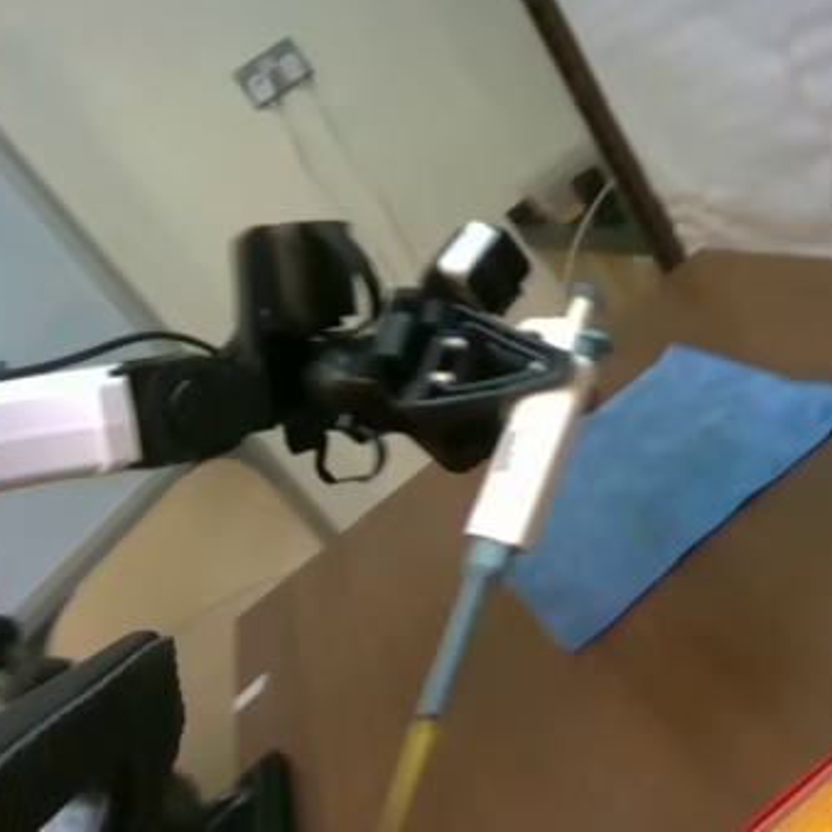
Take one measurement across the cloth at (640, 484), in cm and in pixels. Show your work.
Real span ≈ 30.5 cm
Endpoints: (519, 590), (769, 373)
Apparent span = √((769 - 519)² + (590 - 373)²) = 331 px
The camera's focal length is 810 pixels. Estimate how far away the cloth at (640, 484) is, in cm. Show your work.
Depth = focal length × real span / apparent span = 810 × 30.5 / 331 = 74.6 cm
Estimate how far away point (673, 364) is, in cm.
87.8
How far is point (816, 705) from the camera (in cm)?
45.0
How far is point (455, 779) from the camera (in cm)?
56.8
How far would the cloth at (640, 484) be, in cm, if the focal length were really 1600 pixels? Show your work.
Depth = focal length × real span / apparent span = 1600 × 30.5 / 331 = 147.4 cm
